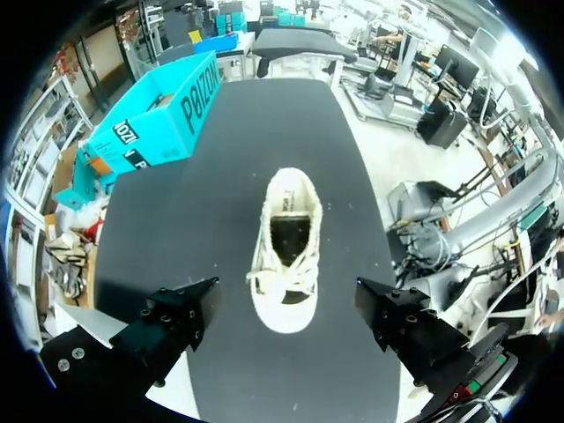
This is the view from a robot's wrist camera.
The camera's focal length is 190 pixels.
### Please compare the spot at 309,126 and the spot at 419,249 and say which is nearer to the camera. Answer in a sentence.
The spot at 309,126 is closest.

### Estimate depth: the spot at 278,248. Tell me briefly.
Roughly 24.2 cm from the viewpoint.

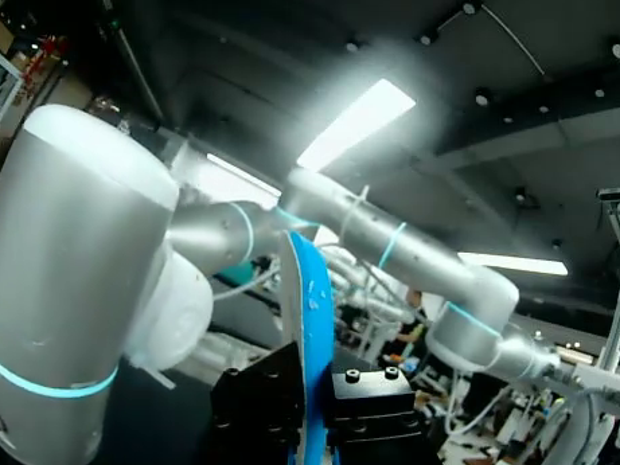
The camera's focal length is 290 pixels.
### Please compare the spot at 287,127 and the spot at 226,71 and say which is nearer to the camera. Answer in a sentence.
The spot at 226,71 is closest.

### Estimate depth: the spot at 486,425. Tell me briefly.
Roughly 239.4 cm from the viewpoint.

